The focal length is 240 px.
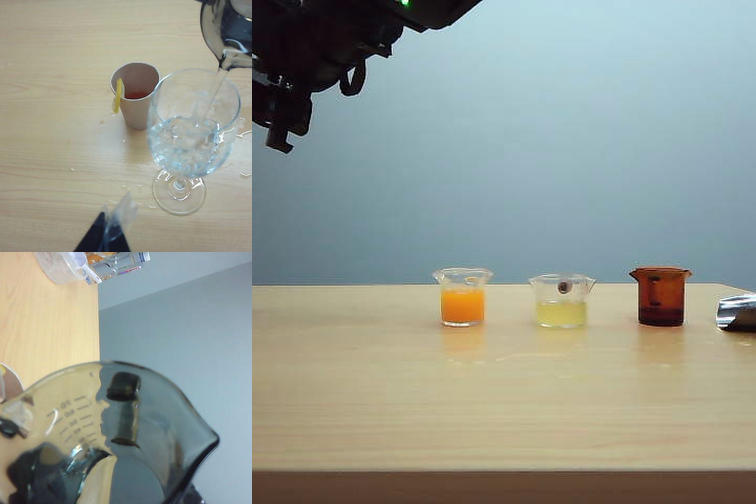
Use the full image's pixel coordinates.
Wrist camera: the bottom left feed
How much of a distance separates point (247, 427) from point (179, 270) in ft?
4.62

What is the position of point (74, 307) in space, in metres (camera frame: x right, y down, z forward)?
(-0.151, -0.208, 0.705)

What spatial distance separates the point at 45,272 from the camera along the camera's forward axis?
23.05 inches

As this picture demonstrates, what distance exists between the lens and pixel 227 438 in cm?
141.5

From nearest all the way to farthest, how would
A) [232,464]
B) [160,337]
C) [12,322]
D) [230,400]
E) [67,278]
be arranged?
[12,322] → [67,278] → [232,464] → [230,400] → [160,337]

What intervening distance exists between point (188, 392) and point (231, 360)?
0.38m

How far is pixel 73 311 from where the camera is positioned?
69.3 cm

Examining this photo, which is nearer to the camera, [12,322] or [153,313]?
[12,322]

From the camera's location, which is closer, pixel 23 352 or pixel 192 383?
pixel 23 352

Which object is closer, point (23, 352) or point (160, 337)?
point (23, 352)

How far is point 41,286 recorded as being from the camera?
559 millimetres

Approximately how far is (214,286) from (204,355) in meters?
0.69

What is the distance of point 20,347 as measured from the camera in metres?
0.44

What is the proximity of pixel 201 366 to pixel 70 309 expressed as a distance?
125.3 centimetres

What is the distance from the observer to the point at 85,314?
0.78m

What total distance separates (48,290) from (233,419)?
1302mm

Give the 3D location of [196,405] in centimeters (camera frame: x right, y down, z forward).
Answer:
(47.3, 18.1, 158.4)

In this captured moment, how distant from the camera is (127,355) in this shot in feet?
6.64

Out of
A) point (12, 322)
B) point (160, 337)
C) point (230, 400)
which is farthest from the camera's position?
point (160, 337)

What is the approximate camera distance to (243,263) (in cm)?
200.2

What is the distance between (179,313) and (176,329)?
6.88 inches

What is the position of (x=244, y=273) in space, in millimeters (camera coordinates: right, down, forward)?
(985, -864, 1950)

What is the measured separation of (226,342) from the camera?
1.72 metres
